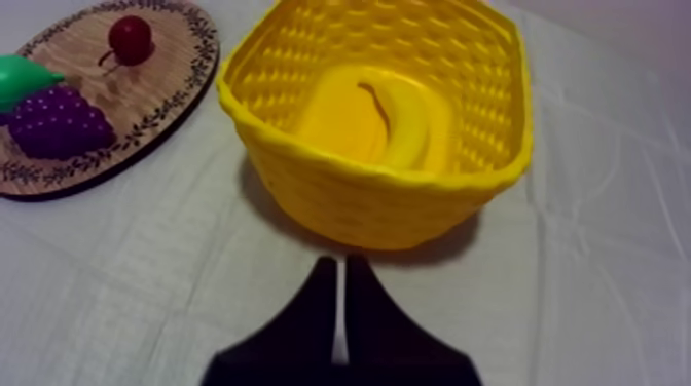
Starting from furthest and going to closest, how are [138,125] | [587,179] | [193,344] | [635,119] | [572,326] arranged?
[635,119] → [587,179] → [138,125] → [572,326] → [193,344]

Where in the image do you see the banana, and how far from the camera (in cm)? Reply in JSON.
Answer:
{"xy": [411, 117], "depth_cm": 34.8}

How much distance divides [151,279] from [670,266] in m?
0.460

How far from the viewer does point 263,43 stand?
0.248 m

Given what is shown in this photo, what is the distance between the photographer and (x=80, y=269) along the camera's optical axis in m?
0.234

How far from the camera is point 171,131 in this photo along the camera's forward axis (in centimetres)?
31.1

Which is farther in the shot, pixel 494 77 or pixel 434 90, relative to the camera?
pixel 434 90

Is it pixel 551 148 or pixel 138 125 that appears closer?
pixel 138 125

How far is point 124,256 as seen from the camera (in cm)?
24.6

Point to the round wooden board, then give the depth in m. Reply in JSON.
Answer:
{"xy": [154, 86], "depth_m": 0.331}

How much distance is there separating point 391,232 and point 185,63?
0.870 ft

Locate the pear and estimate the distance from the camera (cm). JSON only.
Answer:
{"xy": [22, 76], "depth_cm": 28.3}

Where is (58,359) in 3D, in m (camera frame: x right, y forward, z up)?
(-0.200, 0.195, -0.111)

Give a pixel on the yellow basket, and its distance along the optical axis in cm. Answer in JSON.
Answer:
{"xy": [370, 205], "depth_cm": 20.1}

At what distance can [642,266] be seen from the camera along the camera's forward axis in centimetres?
30.2

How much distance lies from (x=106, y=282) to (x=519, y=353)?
0.292 metres

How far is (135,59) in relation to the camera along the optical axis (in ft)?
1.133

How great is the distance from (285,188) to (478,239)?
15.5 cm

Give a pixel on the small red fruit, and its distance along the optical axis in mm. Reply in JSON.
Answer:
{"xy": [130, 38], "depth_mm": 330}

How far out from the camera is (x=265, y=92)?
10.50 inches

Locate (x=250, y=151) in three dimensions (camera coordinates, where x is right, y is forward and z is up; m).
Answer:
(-0.058, 0.212, 0.024)

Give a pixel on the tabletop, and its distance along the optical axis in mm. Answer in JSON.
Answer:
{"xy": [123, 288], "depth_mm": 234}

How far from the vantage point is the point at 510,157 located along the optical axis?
21.5cm
